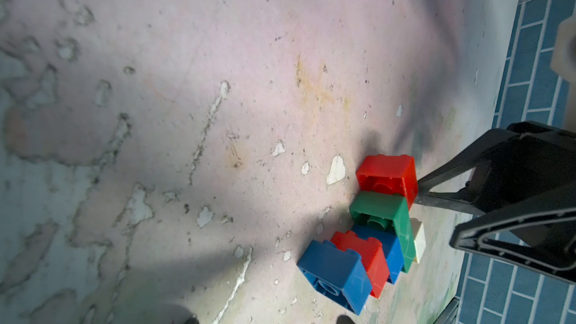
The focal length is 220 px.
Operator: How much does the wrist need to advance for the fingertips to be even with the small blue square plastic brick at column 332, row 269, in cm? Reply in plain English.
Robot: The forward offset of the small blue square plastic brick at column 332, row 269 from the gripper's fingertips along the tool axis is 2.9 cm.
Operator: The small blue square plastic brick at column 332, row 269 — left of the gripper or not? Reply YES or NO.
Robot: NO.
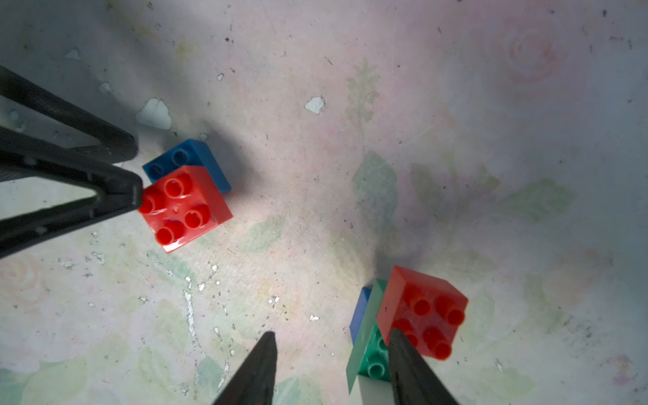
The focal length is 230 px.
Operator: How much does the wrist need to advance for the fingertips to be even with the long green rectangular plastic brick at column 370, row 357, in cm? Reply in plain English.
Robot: The forward offset of the long green rectangular plastic brick at column 370, row 357 from the gripper's fingertips along the tool axis is 1.7 cm.
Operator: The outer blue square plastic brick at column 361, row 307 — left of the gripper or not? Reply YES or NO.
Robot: NO.
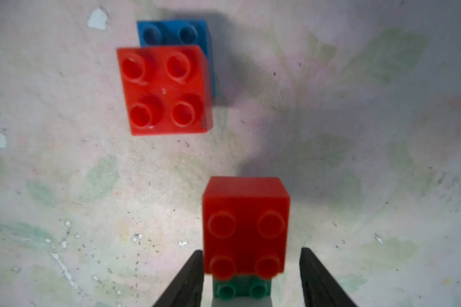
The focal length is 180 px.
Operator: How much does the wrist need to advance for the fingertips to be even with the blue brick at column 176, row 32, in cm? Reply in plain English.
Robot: The forward offset of the blue brick at column 176, row 32 from the gripper's fingertips along the tool axis is 3.3 cm.
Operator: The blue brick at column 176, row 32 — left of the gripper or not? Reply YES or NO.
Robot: YES.
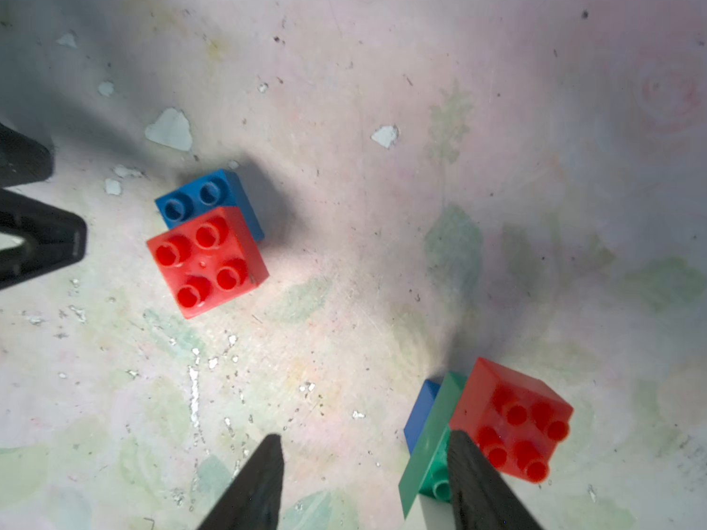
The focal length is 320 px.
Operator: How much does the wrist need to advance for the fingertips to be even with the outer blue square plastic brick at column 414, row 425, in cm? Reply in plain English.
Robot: The forward offset of the outer blue square plastic brick at column 414, row 425 from the gripper's fingertips along the tool axis is 5.2 cm.
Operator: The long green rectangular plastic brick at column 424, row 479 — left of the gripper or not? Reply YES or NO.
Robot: NO.
